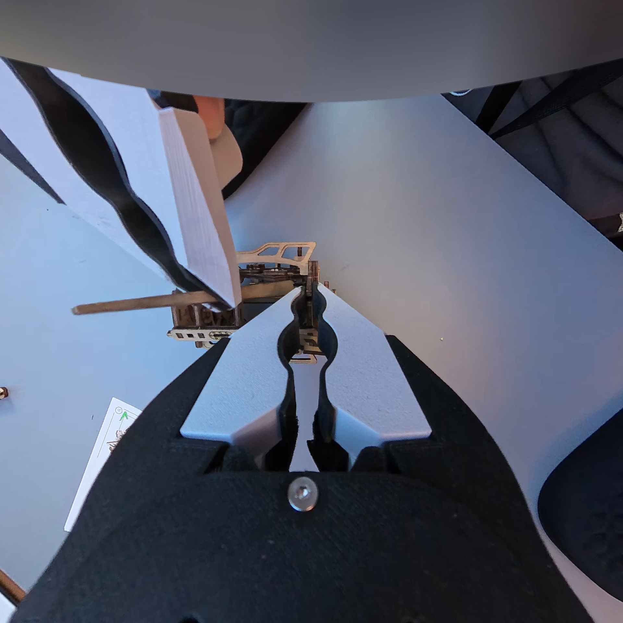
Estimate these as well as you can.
The range from the camera to the grey table near (x=421, y=236) is 20 cm.
Measured from the camera, the surface at (x=250, y=162) is 20 cm away.
In this image, the depth of the wooden model near (x=269, y=269) is roughly 15 cm.
